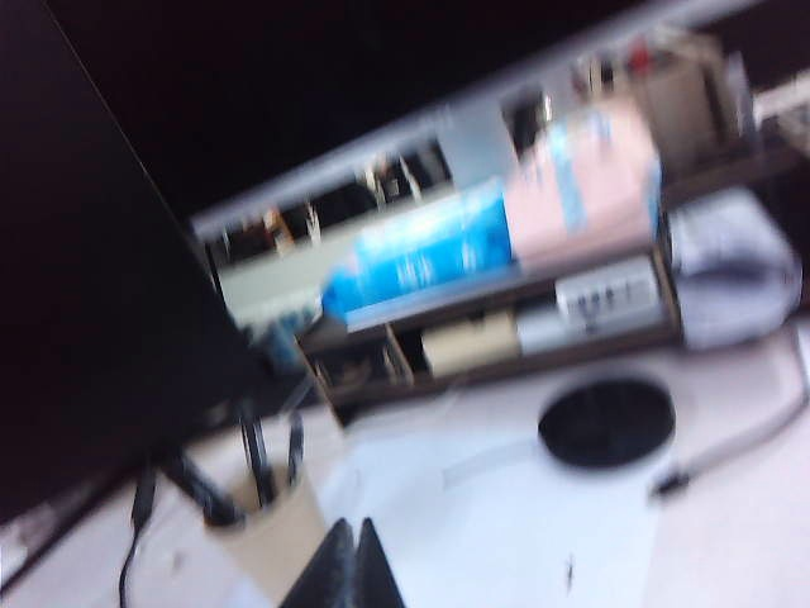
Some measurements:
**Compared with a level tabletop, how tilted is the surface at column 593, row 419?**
around 12 degrees

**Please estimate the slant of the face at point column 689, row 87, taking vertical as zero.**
around 16 degrees

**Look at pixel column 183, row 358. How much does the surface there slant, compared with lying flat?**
around 87 degrees

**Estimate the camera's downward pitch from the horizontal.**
around 18 degrees

